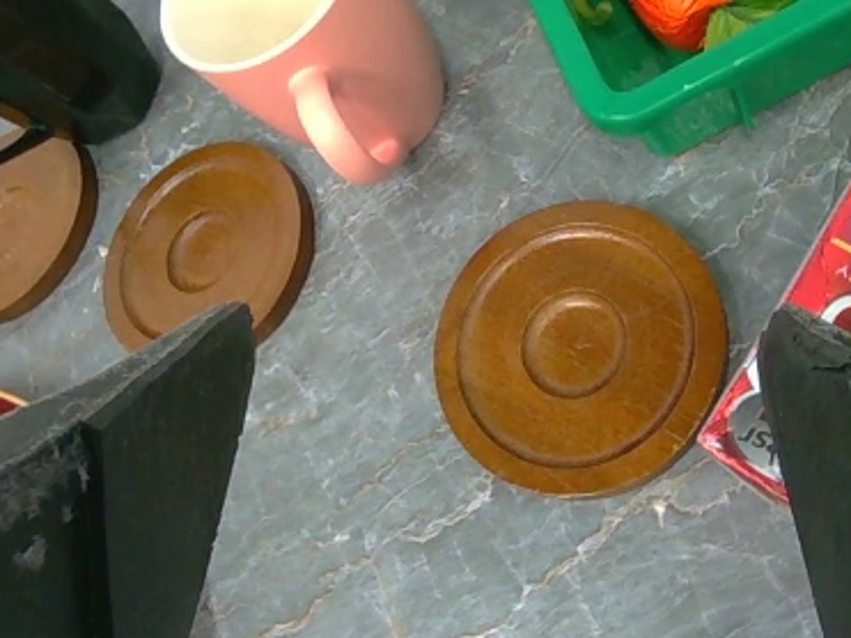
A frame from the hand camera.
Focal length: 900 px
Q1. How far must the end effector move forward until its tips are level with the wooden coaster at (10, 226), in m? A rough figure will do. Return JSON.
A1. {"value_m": 0.22}

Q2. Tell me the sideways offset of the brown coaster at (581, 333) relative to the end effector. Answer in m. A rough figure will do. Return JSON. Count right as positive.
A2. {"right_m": 0.03}

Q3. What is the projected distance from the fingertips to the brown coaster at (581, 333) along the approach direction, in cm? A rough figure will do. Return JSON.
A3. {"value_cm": 10}

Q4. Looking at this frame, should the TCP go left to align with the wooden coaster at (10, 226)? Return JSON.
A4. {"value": true}

